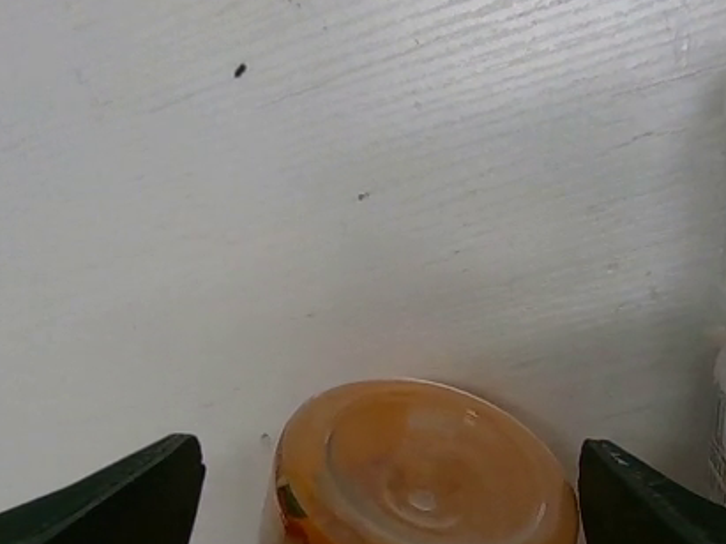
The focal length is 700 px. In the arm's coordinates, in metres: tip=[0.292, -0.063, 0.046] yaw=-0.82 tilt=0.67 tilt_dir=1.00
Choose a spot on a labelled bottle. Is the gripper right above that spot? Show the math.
Labelled bottle: at (417, 536)
Where the gripper would land: (385, 453)
Gap right in the image: about 0.011 m
Gap up in the image: about -0.009 m
Image right, in the arm's axes = (cos(yaw), sin(yaw)) = (cos(-0.82), sin(-0.82)) = (0.682, -0.731)
Image up, in the arm's axes = (-sin(yaw), cos(yaw)) = (0.731, 0.682)
Move = gap right * image right + gap up * image up = 0.011 * (0.682, -0.731) + (-0.009) * (0.731, 0.682) = (0.001, -0.014) m
Target = tip + move = (0.292, -0.063) + (0.001, -0.014) = (0.293, -0.077) m
Distance to move = sqrt(0.001^2 + (-0.014)^2) = 0.014 m
Lined up (within 0.02 m)? 0.014 < 0.02, so yes
